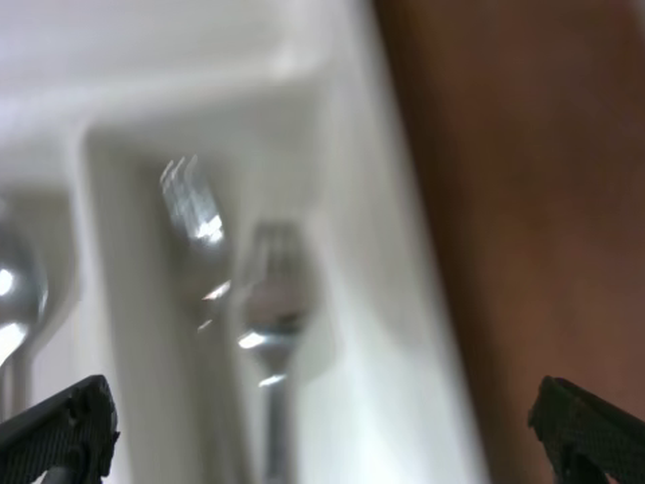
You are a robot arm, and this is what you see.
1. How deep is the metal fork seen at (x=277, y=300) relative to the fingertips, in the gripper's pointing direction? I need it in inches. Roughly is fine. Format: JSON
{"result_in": 4}
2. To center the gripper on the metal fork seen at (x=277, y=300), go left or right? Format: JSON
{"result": "left"}
